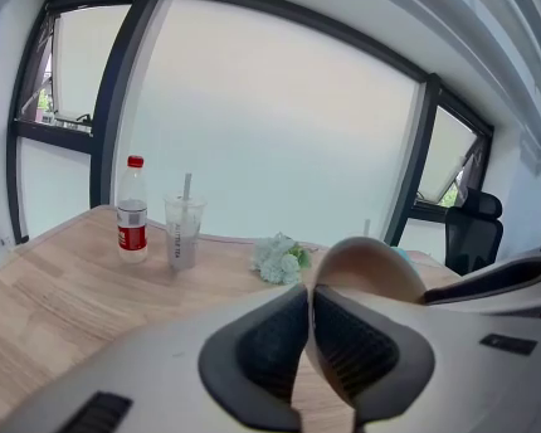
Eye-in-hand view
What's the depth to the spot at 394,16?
42.0 cm
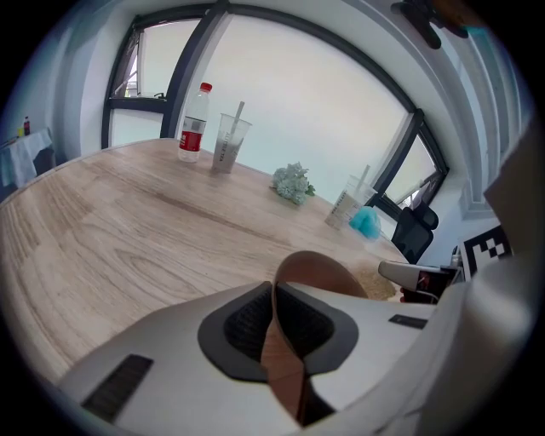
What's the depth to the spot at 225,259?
14.6 cm
